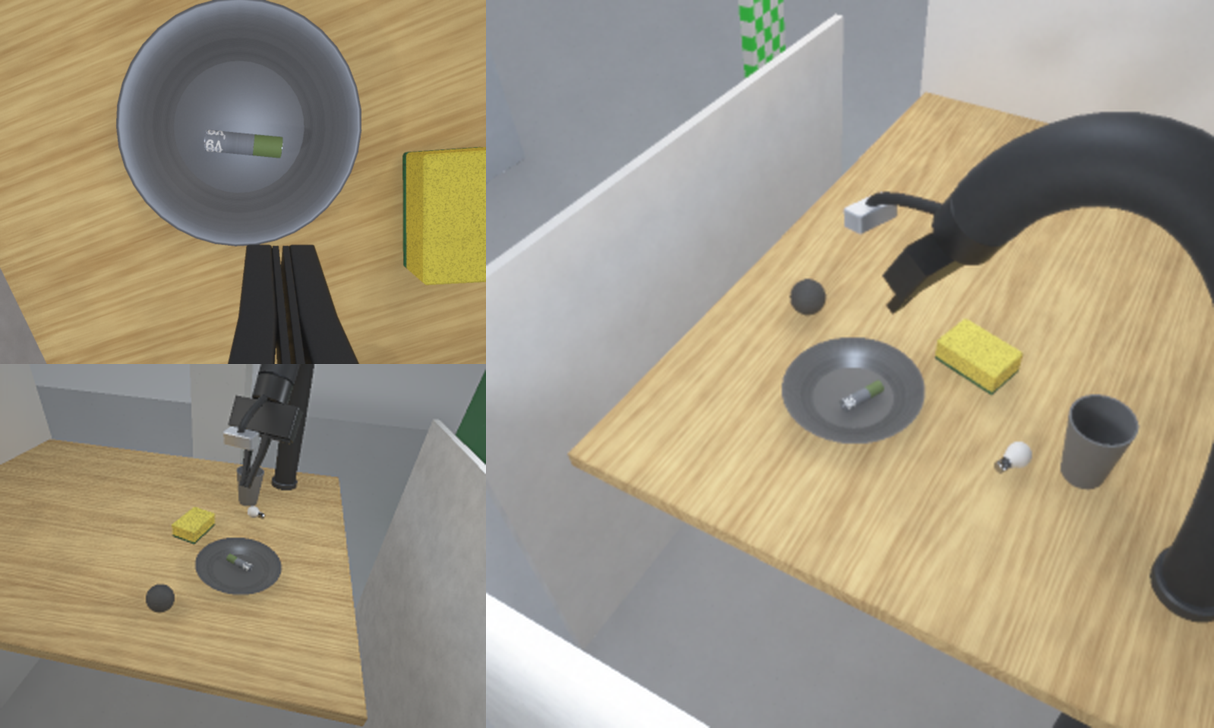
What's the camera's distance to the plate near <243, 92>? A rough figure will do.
284 mm
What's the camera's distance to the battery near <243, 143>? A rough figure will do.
272 mm
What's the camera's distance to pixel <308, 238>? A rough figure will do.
304 mm
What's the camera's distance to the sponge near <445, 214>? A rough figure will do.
257 mm
